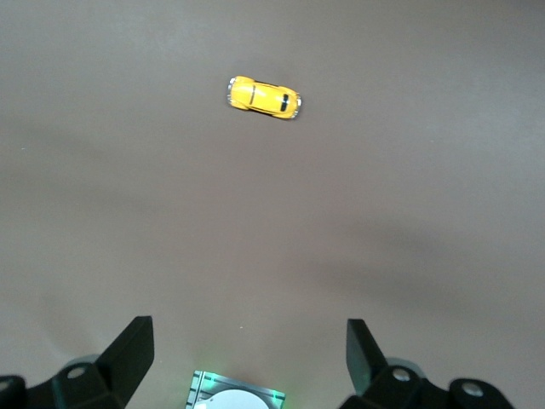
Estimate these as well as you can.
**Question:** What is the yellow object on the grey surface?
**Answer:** It's a toy car.

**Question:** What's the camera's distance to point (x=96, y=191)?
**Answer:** 0.587 metres

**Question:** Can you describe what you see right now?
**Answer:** A small toy car sits on a plain grey surface, with my two black gripper fingers at the bottom corners and part of a teal-edged object with a white round shape between them.

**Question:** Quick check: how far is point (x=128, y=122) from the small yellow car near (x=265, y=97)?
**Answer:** 0.239 metres

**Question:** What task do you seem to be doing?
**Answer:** Possibly reaching for a toy car.

